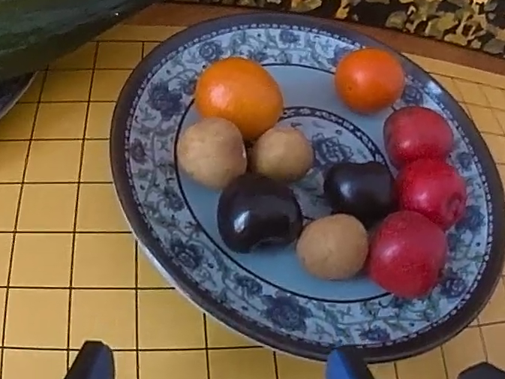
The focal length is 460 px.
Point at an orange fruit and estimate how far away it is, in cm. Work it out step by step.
Pixel: (238, 92)
Edges: (201, 74), (280, 117)
Size in pixels = √((280 − 201)² + (117 − 74)²) = 90 px
Actual size ≈ 3.5 cm
Distance from the camera = focal length × actual size ÷ size in pixels = 460 × 3.5 ÷ 90 = 17.9 cm
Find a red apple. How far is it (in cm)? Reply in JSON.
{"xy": [409, 248], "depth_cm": 14.8}
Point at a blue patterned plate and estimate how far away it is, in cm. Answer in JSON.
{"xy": [263, 296], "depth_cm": 15.5}
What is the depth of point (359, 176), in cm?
16.6
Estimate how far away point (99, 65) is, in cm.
21.0
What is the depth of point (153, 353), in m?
0.151
